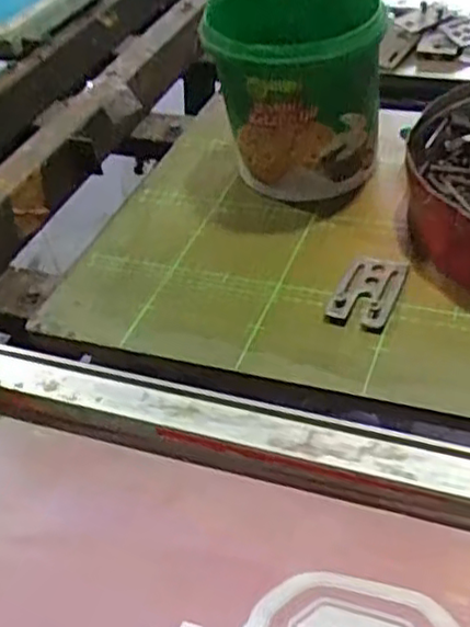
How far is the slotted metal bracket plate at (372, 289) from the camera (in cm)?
60.8
